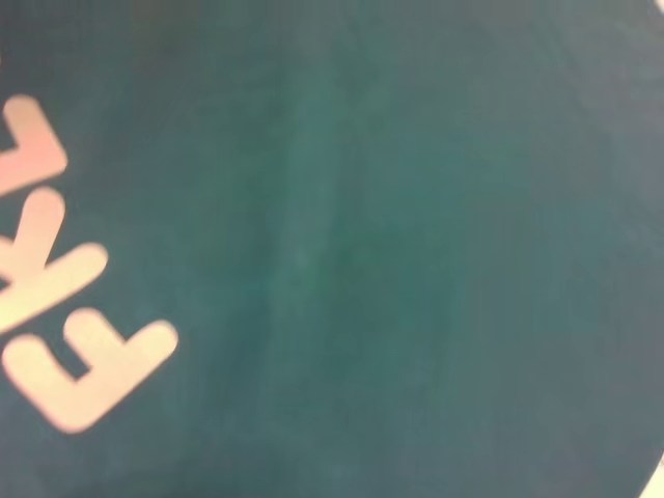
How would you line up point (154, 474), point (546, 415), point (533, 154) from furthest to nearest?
1. point (533, 154)
2. point (546, 415)
3. point (154, 474)

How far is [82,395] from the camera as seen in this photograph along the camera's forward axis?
20.1 cm

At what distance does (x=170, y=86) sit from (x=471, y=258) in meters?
0.158

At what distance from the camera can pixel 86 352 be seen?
20.6 cm

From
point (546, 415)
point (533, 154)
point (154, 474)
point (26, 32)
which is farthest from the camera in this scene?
point (533, 154)

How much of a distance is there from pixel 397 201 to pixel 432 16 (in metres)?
0.127

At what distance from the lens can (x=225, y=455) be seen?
215 mm

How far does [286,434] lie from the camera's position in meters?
0.228

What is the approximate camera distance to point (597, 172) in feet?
1.247

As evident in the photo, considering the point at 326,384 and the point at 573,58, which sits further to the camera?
the point at 573,58

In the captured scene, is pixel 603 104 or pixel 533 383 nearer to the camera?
pixel 533 383

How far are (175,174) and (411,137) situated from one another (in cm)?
12.4

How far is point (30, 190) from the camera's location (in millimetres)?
217

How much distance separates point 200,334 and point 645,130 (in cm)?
34.1

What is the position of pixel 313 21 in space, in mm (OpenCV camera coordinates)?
(-12, -112, 309)

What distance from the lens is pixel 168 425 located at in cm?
21.0

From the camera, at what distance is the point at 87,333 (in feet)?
0.685

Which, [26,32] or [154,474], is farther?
[26,32]

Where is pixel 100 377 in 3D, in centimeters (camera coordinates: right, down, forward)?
(-7.7, 4.1, 20.6)

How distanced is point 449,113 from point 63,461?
24.3 cm

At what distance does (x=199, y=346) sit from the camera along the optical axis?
224 mm

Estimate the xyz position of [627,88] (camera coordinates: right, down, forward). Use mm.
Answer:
(196, -110, 431)

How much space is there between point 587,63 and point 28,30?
0.336 m
